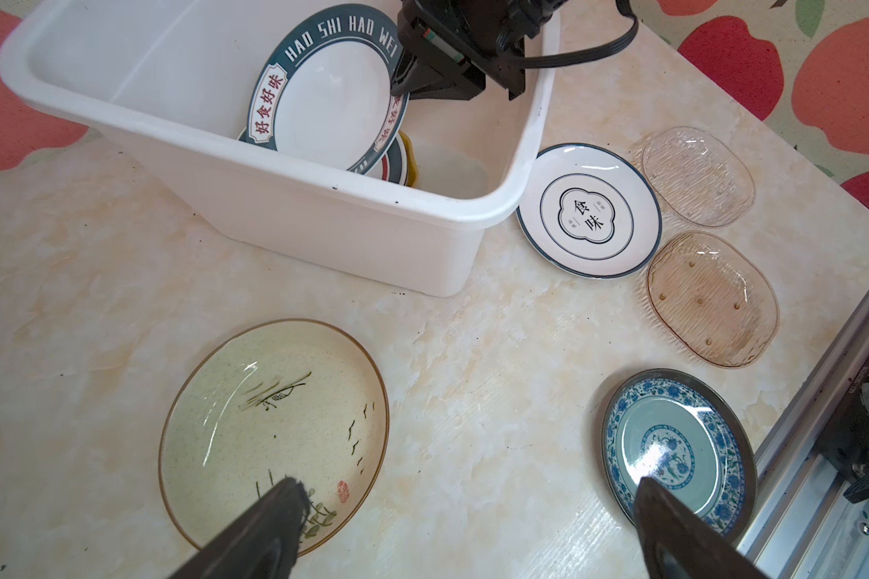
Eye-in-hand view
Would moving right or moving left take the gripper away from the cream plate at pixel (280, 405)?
right
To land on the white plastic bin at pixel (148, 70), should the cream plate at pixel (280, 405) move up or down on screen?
up
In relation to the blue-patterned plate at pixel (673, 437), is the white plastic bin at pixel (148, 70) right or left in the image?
left
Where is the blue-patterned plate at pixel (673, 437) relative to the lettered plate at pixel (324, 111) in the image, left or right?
right
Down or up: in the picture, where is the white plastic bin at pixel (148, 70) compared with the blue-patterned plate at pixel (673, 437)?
up
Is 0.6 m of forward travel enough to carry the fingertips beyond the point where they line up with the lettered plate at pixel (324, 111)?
yes
